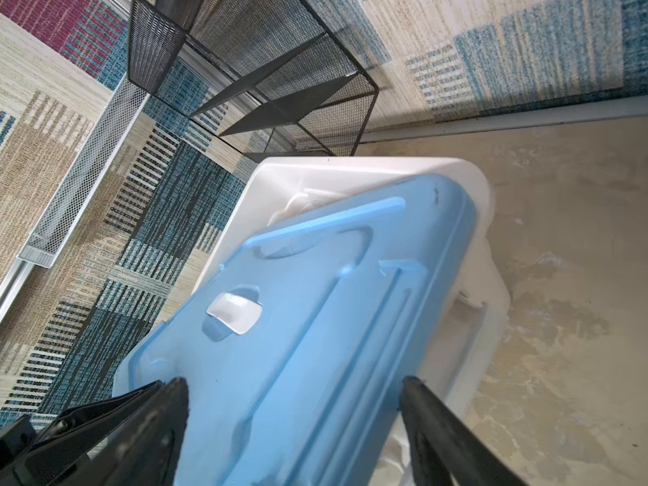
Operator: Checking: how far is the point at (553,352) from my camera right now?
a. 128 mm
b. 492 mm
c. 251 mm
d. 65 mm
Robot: c.
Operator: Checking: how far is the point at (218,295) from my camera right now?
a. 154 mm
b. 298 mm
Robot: b.
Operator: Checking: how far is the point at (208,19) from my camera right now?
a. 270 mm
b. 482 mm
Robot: b.
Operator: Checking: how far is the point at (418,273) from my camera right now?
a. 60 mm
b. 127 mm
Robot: b.
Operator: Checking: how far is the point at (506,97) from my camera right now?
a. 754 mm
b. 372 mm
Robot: b.
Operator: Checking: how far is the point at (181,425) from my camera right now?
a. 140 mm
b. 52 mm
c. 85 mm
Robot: c.
